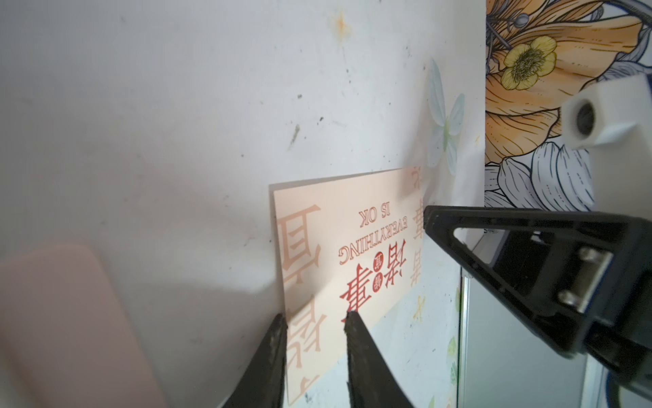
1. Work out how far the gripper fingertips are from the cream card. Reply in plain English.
Distance from the claw tips to the cream card is estimated at 5.1 centimeters.
